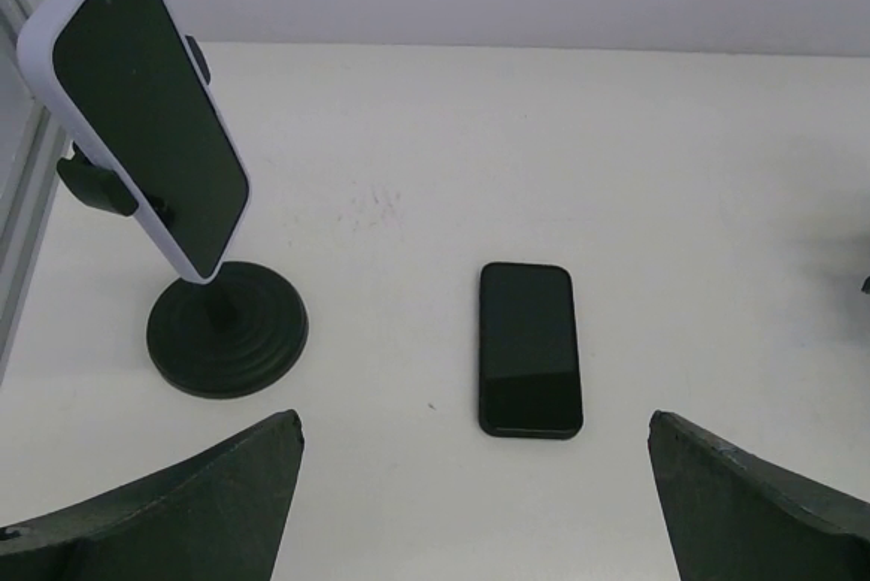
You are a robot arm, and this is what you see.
**Question:** Robot, how far are your fingertips from the stand at [229, 330], in cm? Round it.
**Answer:** roughly 33 centimetres

**Question:** Robot, how far are your fingertips from the phone at [151, 124], in cm? Round it.
**Answer:** roughly 22 centimetres

